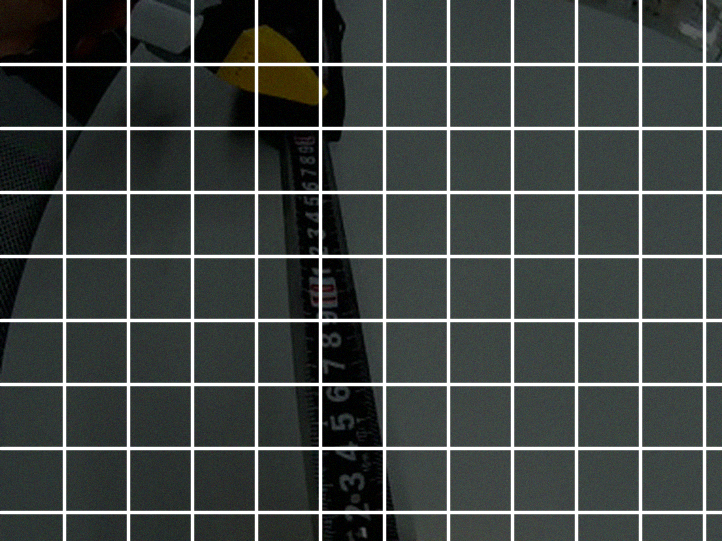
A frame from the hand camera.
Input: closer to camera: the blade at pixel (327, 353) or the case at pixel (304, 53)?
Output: The blade.
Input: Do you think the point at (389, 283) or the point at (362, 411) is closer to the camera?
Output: The point at (362, 411).
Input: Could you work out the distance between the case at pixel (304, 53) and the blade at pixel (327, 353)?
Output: Approximately 15.6 centimetres.
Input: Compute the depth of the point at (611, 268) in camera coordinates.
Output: Approximately 16.3 centimetres.
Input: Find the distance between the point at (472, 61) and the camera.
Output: Approximately 25.3 centimetres.
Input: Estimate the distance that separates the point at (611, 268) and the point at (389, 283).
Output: Approximately 10.7 centimetres.
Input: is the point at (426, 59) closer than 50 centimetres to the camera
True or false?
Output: True.
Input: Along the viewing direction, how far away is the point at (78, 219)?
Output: Approximately 20.2 centimetres.
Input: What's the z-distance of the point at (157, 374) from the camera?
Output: Approximately 14.4 centimetres.
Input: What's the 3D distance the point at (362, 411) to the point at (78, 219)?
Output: Approximately 21.1 centimetres.
